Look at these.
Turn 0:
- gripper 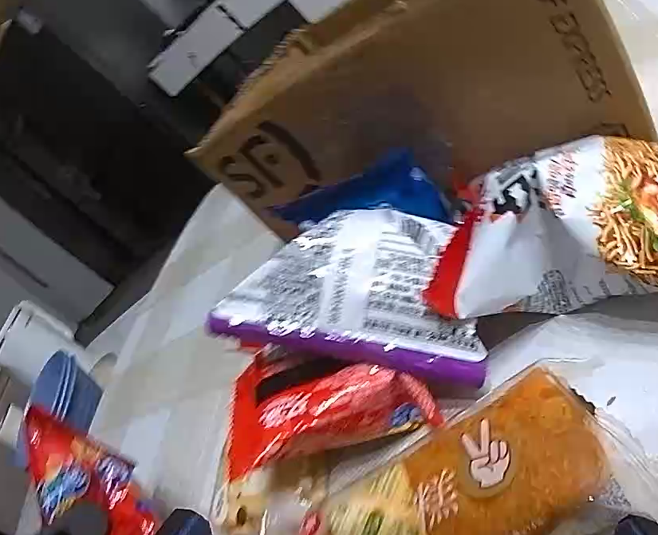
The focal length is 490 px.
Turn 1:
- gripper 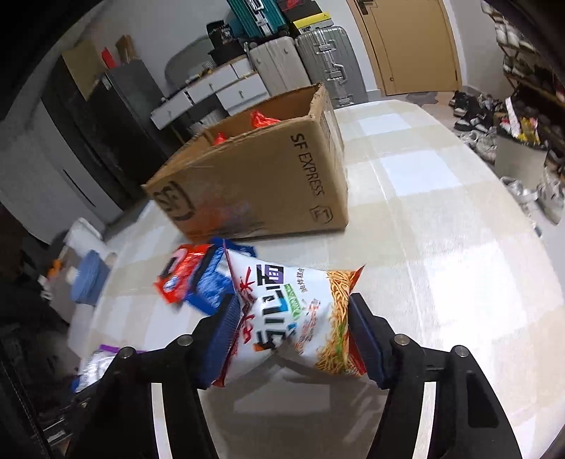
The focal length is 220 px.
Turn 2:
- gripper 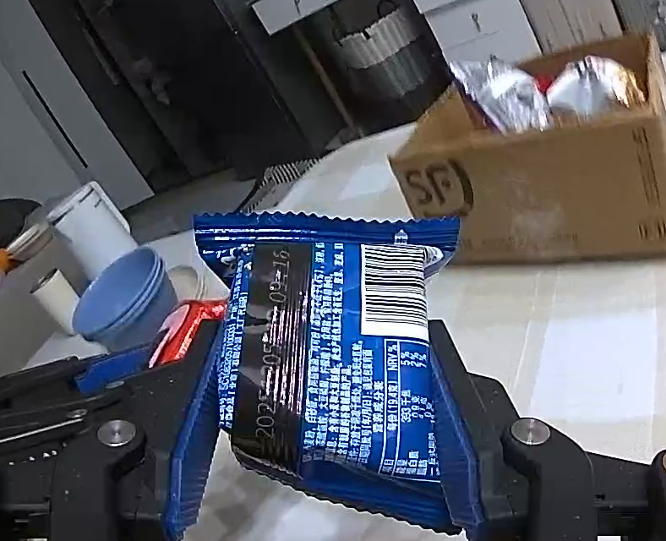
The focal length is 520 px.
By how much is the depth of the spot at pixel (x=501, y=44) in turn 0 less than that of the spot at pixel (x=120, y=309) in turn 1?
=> 4.2 inches
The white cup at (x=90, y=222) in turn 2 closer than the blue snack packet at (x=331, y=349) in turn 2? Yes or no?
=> no
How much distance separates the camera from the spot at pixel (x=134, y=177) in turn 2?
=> 133.4 inches
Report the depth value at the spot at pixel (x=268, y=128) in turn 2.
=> 99.6 inches
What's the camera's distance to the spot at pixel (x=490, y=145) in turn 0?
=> 8.3 inches
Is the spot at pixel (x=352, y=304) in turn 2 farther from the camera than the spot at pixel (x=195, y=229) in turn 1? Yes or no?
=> no
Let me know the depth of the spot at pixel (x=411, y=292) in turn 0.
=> 6.4 inches
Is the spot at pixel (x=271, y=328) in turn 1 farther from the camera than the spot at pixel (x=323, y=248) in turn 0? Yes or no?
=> no
